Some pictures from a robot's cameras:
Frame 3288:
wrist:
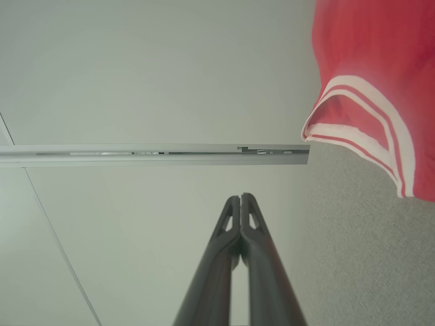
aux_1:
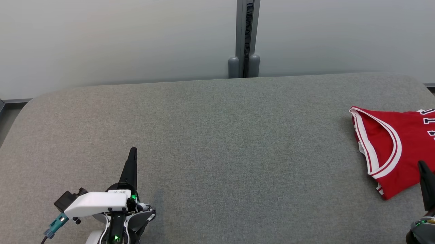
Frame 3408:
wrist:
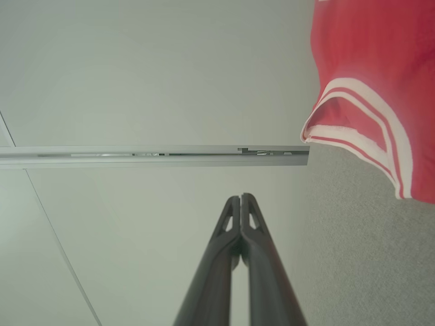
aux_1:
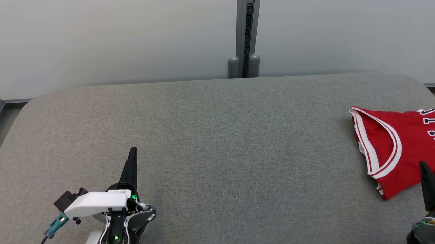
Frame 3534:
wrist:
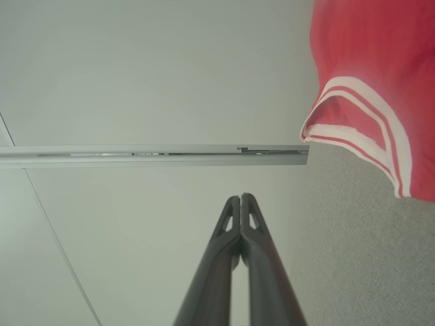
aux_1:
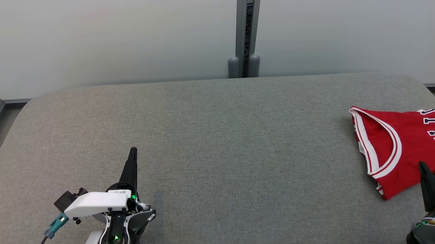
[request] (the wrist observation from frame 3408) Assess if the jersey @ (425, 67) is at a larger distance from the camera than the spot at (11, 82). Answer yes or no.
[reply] No
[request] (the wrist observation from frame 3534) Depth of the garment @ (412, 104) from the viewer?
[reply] 13.3 cm
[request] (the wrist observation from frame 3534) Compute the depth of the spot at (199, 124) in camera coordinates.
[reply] 77.1 cm
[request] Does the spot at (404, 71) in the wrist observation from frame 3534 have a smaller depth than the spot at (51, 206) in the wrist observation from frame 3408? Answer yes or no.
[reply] Yes
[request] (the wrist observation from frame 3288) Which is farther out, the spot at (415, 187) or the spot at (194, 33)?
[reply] The spot at (194, 33)
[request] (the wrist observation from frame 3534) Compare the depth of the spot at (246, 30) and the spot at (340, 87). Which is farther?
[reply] The spot at (246, 30)
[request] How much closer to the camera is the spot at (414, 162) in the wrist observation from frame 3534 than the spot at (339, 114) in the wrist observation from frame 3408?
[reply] 10.6 cm
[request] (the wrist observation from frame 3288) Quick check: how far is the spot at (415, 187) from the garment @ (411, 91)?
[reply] 6.3 cm
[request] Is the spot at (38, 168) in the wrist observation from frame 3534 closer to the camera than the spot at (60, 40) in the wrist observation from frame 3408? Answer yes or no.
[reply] No
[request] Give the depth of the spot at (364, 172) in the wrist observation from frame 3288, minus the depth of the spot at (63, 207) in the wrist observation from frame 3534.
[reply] -71.4 cm
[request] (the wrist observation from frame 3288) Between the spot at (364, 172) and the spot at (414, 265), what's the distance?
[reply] 10.6 cm
